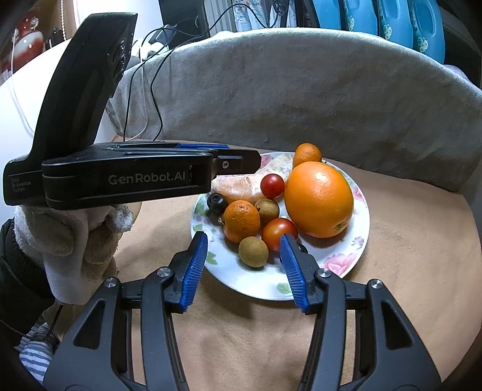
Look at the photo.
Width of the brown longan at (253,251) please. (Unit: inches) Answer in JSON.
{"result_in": 1}
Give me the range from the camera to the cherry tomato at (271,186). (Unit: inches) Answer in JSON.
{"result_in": 7}
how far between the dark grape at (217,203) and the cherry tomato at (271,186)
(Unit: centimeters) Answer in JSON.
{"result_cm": 6}
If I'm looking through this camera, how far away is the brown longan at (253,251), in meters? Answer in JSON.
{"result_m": 0.15}
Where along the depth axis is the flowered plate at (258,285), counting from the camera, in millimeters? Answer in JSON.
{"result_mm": 128}
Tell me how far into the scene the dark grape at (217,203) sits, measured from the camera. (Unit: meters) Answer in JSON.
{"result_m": 0.18}
